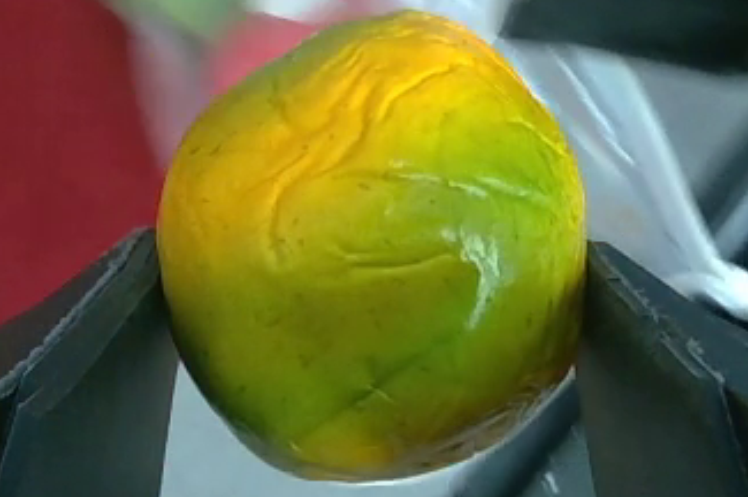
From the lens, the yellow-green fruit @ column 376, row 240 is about 10.7 centimetres away.
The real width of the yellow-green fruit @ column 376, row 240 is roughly 5.9 centimetres.
